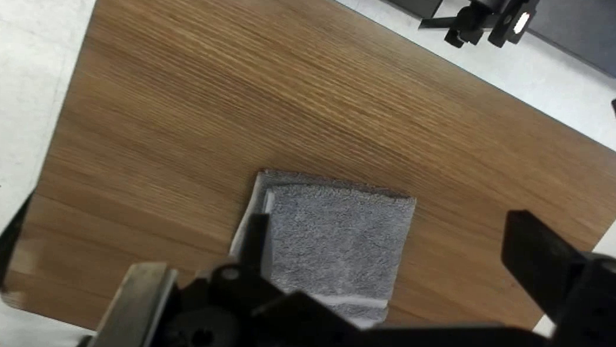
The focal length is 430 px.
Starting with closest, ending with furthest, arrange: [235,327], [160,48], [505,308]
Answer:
[235,327] → [160,48] → [505,308]

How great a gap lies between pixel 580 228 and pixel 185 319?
1.860ft

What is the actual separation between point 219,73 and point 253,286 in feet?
1.201

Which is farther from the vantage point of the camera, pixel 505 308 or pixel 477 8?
pixel 505 308

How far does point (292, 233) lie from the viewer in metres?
0.494

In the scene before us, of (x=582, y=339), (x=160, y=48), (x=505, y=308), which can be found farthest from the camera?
(x=505, y=308)

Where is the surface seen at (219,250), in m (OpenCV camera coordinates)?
(-0.102, 0.089, 0.501)

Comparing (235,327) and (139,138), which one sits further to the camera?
(139,138)

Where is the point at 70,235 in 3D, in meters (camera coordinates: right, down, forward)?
(-0.264, 0.069, 0.487)

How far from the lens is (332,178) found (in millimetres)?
484

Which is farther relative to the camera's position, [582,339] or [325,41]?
[325,41]

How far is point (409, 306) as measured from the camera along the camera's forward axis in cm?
55.2

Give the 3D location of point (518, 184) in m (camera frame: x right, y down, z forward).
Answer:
(0.249, 0.013, 0.504)

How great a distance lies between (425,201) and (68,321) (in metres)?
0.447

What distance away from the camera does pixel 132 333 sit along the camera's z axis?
9.1cm

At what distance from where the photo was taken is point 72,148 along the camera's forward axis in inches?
17.88

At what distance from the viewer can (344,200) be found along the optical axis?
0.486m

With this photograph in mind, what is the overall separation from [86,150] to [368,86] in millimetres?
300

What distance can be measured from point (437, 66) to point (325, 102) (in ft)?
0.405

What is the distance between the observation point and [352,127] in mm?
468

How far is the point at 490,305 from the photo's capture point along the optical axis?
562 millimetres

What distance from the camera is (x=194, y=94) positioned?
447 millimetres

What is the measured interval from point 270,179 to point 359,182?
0.329 ft
